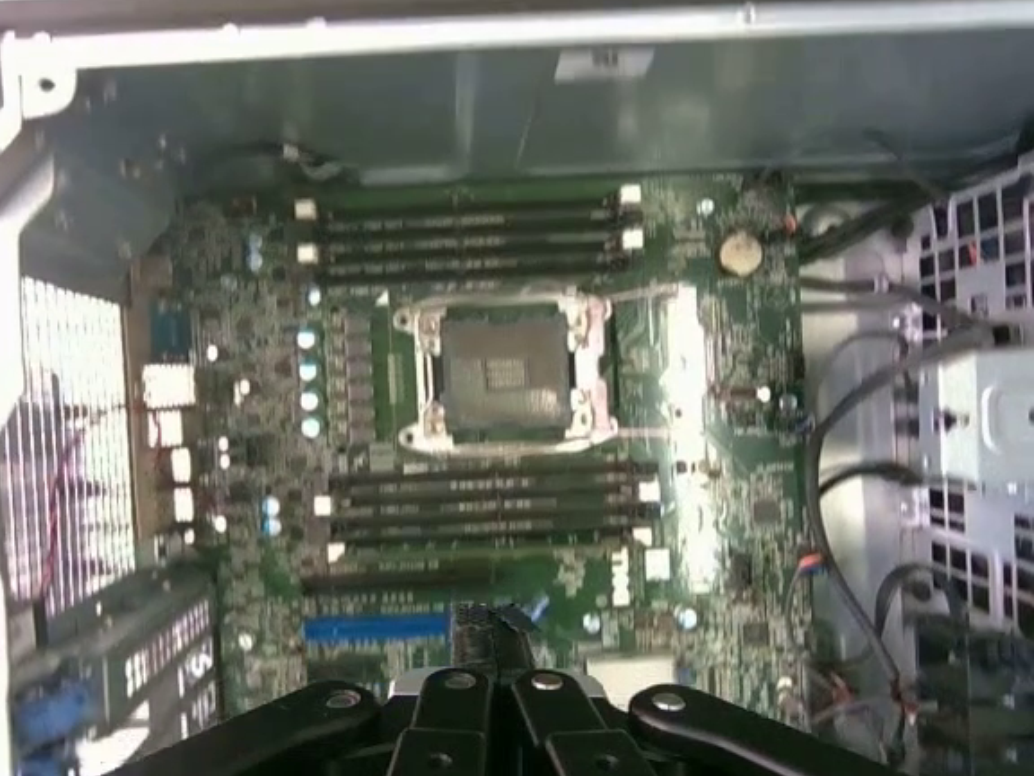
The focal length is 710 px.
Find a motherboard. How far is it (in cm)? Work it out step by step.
Position in the image: (498, 392)
Edge pixels: (191, 446), (799, 446)
Size in the image = 799 - 191 = 608 px
Actual size ≈ 28.8 cm
Depth = focal length · actual size / size in the image = 710 · 28.8 / 608 = 33.6 cm
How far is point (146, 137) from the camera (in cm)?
25.4
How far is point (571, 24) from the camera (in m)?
0.19
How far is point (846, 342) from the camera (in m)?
0.35
